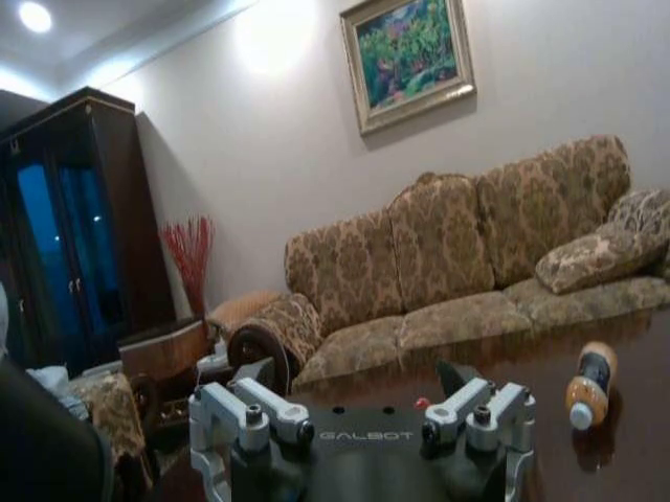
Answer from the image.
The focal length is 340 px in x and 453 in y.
What's the end-to-end length of the brown bottle? Roughly is fine.
about 18 cm
depth of the brown bottle
Roughly is fine.
about 62 cm
